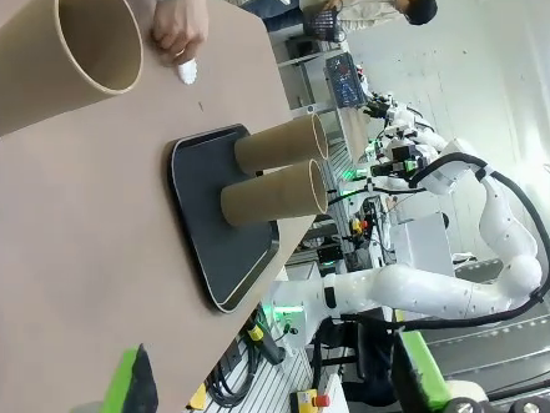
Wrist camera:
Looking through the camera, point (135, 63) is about 28.4 centimetres away.
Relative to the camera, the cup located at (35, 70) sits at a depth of 22.6 centimetres.
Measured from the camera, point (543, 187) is 404.3 centimetres away.
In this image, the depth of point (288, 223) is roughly 103.1 centimetres.
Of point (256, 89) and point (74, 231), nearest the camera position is point (74, 231).
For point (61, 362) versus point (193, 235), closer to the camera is point (61, 362).
